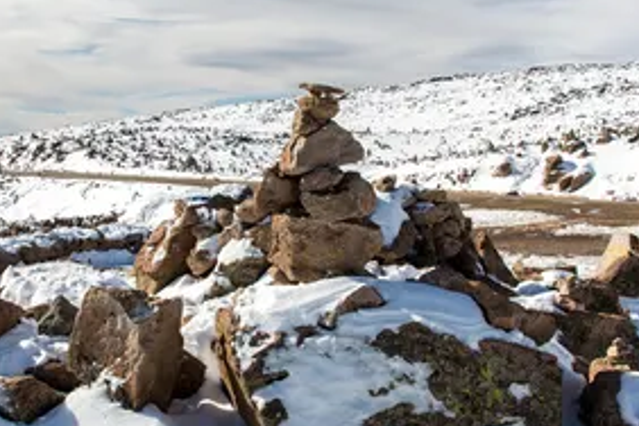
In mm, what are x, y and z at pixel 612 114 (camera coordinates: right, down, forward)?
(23806, -8160, 70642)

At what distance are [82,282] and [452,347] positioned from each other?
8.01 m

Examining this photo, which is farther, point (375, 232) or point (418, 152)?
point (418, 152)

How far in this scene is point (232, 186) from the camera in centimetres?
1465

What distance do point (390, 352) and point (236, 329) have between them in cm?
154

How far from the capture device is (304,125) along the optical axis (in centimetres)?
1047

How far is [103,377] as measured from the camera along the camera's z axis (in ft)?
26.1

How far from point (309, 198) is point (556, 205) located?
2570 centimetres

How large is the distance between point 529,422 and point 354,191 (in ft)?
12.0

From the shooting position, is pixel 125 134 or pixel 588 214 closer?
pixel 588 214

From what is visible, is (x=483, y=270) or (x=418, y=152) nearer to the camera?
(x=483, y=270)

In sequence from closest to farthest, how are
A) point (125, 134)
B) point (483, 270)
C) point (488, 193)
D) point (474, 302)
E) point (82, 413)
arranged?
point (82, 413), point (474, 302), point (483, 270), point (488, 193), point (125, 134)

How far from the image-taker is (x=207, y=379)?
871 cm

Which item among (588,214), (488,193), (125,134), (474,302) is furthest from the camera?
(125,134)

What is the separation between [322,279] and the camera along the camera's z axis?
9.35m

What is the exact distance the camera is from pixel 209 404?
823 centimetres

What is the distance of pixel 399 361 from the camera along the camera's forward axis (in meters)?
7.89

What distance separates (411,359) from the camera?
7912mm

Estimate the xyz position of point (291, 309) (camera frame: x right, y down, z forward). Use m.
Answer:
(-0.31, 1.01, 8.37)

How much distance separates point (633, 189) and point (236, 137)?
39752mm

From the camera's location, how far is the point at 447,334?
8.07m

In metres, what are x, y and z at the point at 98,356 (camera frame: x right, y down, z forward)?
(-2.33, 1.52, 8.15)

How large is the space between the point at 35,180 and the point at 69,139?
2833cm
